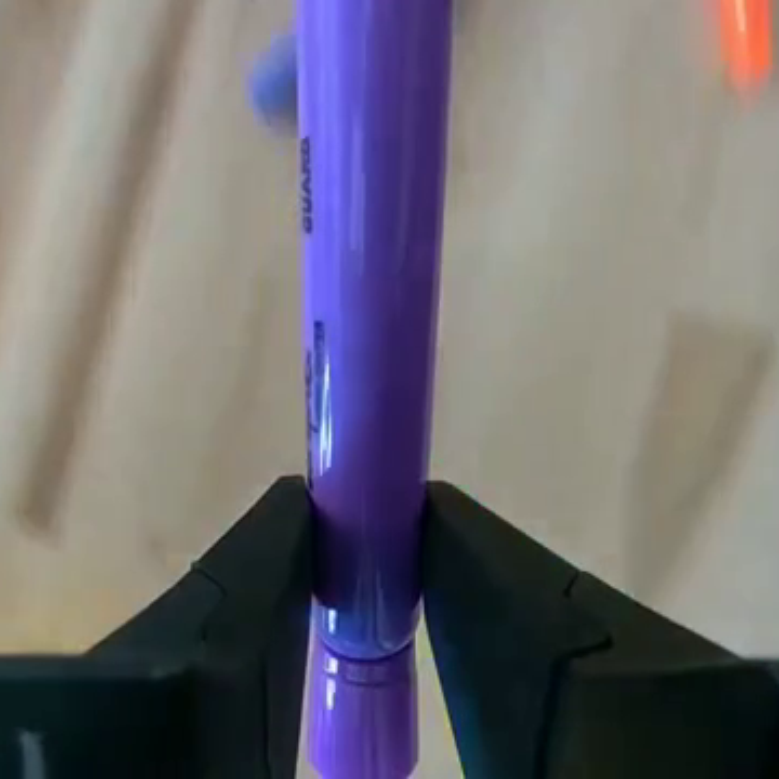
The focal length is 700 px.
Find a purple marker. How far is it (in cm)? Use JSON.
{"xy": [375, 42], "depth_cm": 7.4}
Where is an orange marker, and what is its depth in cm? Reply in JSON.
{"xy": [741, 46], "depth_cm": 21.3}
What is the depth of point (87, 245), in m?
0.255
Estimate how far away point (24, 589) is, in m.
0.257
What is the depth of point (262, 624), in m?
0.063
